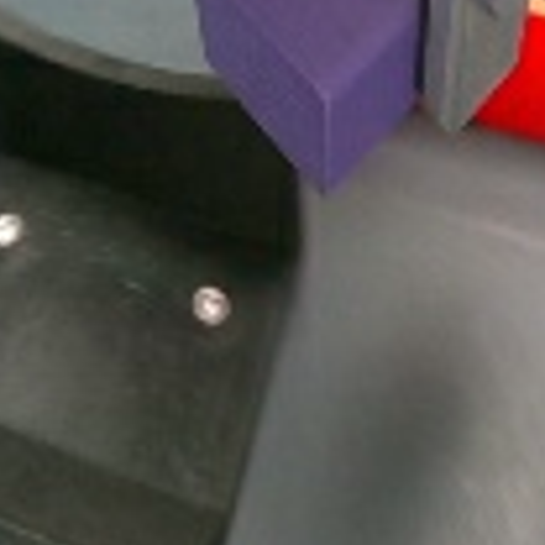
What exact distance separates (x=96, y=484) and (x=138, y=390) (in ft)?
0.09

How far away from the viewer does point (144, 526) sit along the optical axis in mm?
234

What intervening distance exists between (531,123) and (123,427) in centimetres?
16.2

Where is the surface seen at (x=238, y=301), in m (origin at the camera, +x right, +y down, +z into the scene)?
(-0.011, 0.007, 0.274)

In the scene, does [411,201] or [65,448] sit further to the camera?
[411,201]

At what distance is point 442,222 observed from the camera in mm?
287

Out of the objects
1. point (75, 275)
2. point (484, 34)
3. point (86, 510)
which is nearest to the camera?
point (484, 34)

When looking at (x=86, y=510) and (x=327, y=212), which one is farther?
(x=327, y=212)

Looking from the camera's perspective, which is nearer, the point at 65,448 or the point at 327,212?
the point at 65,448

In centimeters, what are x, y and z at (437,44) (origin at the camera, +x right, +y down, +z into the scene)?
(2.8, -2.9, 13.4)

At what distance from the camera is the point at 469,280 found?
277 millimetres

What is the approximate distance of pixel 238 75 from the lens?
0.15 m

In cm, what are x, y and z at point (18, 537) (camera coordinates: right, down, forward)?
(-6.4, 5.0, 22.0)

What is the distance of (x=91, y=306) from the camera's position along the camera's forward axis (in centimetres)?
27.7

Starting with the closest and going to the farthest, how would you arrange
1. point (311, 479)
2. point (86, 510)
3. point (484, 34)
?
point (484, 34) → point (86, 510) → point (311, 479)

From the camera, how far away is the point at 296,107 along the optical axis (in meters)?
0.14

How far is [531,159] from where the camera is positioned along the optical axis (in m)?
0.29

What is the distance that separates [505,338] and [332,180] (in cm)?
14.6

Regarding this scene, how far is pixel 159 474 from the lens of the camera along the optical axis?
0.25 metres

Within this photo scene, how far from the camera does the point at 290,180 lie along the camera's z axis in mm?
252

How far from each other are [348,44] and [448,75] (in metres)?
0.02

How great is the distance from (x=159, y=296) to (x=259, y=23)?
0.496ft
